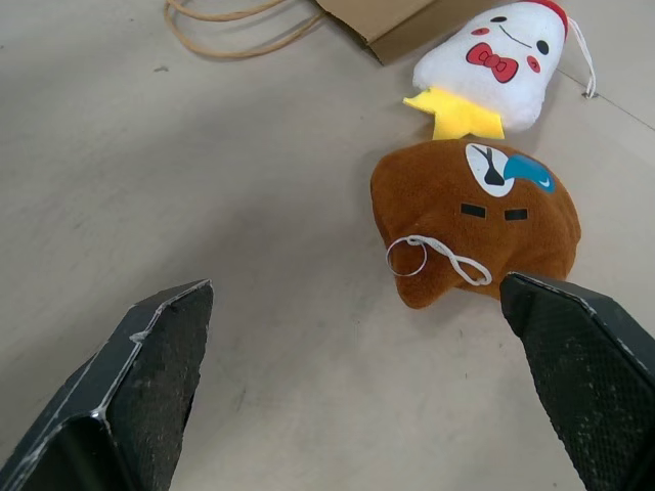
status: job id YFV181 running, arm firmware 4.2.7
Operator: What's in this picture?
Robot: A brown plush with a white cord and a white plush with a red bow tie lie on a light grey floor, with part of a cardboard item and a loop of twine at the top and two black gripper fingers in the foreground.
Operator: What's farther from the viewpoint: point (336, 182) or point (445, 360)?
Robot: point (336, 182)
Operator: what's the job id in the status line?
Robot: YFV181
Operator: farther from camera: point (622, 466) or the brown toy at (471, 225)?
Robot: the brown toy at (471, 225)
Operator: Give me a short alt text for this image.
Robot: Two plush toys on a pale floor in front of a black gripper's open jaws.
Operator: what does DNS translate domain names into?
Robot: IP addresses
